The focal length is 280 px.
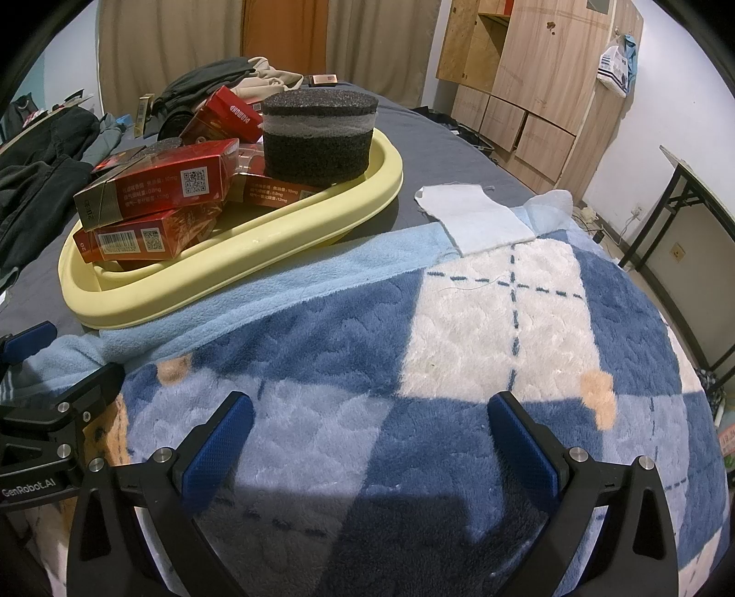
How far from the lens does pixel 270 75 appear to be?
0.389m

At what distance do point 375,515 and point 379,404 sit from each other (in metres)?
0.054

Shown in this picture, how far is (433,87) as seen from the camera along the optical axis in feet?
5.125

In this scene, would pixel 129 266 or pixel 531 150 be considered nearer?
pixel 129 266

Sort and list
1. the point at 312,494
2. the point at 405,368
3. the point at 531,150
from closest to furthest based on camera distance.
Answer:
the point at 312,494 → the point at 405,368 → the point at 531,150

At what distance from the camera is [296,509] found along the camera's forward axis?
10.0cm

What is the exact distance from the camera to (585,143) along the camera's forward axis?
3.362 ft

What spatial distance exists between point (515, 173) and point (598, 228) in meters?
0.618

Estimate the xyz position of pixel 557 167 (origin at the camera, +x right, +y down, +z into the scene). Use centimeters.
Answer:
(103.8, -79.5, 118.5)

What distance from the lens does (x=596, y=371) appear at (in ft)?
0.499

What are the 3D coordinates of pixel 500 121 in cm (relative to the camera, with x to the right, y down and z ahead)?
(81.6, -117.9, 135.6)

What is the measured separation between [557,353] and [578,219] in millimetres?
1662

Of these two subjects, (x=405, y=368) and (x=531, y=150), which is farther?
(x=531, y=150)

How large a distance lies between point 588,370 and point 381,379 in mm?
146

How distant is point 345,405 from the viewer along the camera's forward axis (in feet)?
0.436

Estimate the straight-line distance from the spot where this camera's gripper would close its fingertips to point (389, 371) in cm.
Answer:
2.0

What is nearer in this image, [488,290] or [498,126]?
[488,290]

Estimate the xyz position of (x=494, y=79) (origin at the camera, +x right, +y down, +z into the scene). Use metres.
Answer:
(0.794, -1.471, 1.241)

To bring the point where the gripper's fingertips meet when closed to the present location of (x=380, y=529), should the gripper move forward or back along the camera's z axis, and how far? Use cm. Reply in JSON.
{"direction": "back", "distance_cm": 3.3}

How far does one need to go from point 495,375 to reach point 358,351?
8.0cm

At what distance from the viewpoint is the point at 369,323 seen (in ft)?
0.529

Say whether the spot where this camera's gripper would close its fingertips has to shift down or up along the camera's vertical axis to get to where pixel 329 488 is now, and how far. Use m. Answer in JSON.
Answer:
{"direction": "down", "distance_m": 0.041}

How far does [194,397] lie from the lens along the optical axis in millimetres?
125

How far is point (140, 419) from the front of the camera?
11.0cm

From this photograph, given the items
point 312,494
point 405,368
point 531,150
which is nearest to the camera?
point 312,494

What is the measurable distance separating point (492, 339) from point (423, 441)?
7.9 cm

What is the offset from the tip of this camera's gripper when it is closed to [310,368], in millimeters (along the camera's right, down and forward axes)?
(-31, -8, 13)
